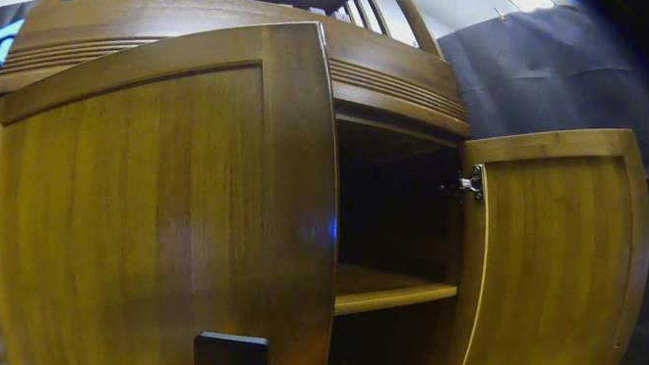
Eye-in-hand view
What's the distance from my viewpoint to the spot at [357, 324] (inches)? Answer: Approximately 24 in.
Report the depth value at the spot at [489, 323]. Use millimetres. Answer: Approximately 338 mm.
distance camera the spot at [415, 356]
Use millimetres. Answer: Approximately 430 mm.
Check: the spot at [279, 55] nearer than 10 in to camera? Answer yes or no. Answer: Yes.
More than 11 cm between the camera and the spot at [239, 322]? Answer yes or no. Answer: Yes.
